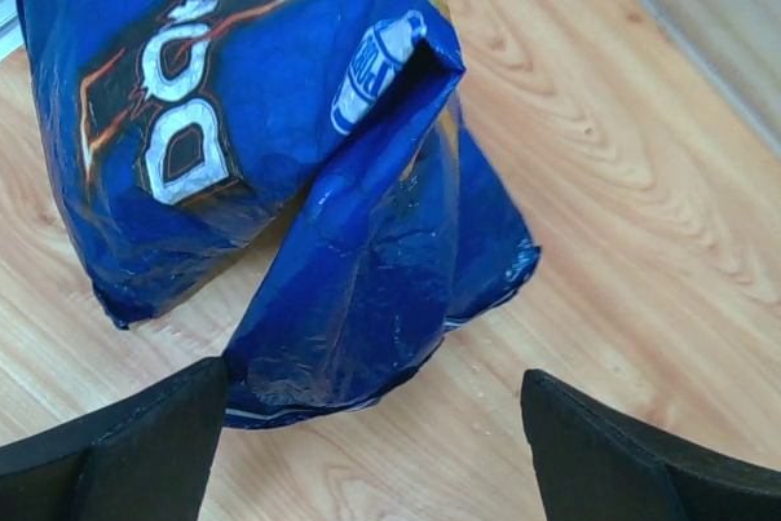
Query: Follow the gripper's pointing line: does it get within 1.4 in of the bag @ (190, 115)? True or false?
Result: False.
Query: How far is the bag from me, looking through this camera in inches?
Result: Depth: 5.2 in.
